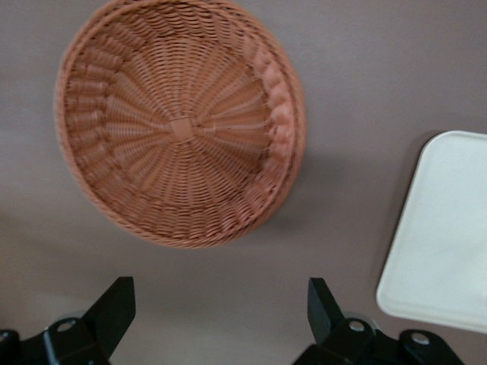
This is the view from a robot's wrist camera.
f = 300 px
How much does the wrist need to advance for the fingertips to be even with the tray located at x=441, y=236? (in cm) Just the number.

22.3

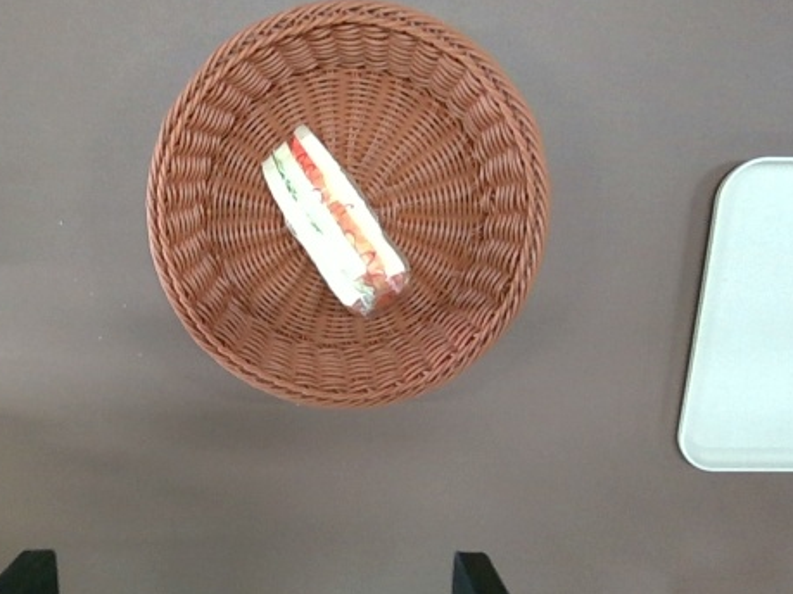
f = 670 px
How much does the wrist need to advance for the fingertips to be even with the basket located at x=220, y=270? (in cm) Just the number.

39.8

